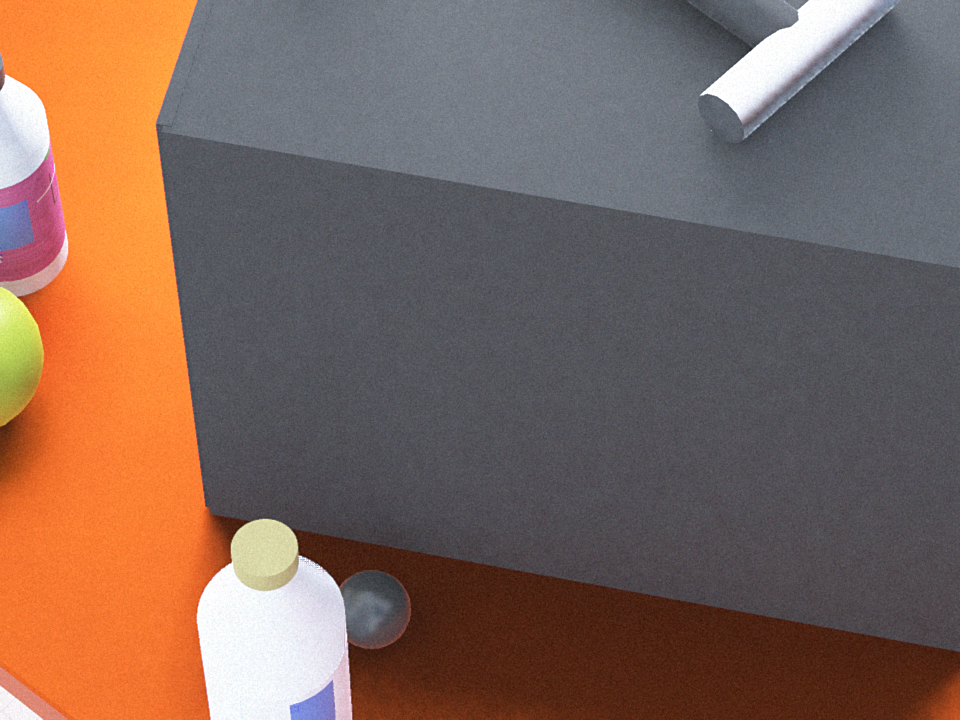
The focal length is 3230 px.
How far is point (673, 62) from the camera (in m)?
1.447
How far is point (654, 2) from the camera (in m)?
1.466
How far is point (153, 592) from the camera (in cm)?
166.7
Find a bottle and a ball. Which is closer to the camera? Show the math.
Bottle: at (274, 633), depth ≈ 146.7 cm
Ball: at (374, 609), depth ≈ 161.9 cm
Depths: 146.7 < 161.9
Closer: bottle
